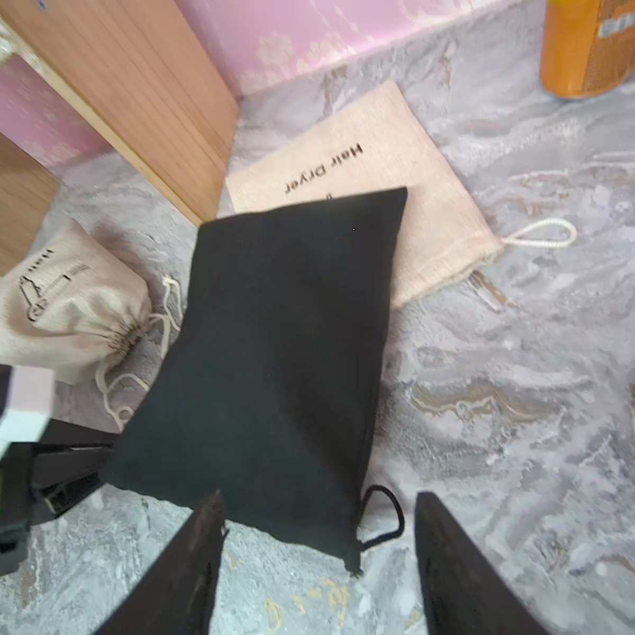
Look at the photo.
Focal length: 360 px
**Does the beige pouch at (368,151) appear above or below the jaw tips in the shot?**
above

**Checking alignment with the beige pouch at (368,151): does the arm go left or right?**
right

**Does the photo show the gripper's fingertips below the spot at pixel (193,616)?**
no

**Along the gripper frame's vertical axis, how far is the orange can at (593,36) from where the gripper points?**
up 13.6 centimeters

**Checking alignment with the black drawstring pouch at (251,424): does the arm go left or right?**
left

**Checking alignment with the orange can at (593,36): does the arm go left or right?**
right

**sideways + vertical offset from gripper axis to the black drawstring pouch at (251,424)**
left 4.0 centimeters; down 7.0 centimeters

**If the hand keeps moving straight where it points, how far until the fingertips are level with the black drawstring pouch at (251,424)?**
approx. 10.6 centimeters

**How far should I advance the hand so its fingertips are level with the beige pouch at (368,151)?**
approx. 32.7 centimeters

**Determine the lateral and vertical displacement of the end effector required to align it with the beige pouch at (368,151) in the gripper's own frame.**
right 5.1 centimeters; up 6.2 centimeters

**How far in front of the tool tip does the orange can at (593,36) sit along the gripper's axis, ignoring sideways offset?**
approx. 23.5 centimeters

